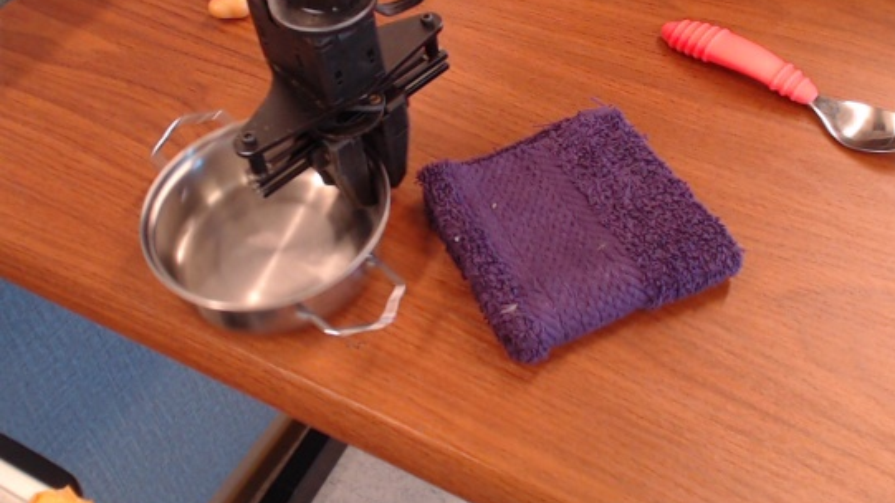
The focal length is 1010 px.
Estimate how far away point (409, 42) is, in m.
0.417
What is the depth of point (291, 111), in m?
0.392
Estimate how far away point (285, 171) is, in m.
0.399
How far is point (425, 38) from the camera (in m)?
0.419
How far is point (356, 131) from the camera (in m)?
0.420
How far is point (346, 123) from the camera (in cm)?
41.2
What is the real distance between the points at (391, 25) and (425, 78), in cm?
2.8
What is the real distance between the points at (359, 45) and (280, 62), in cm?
4.0
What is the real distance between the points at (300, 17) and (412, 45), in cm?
6.5
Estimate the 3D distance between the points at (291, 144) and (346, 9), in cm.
7.3
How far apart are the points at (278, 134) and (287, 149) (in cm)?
2.0
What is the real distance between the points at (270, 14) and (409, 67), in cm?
7.2
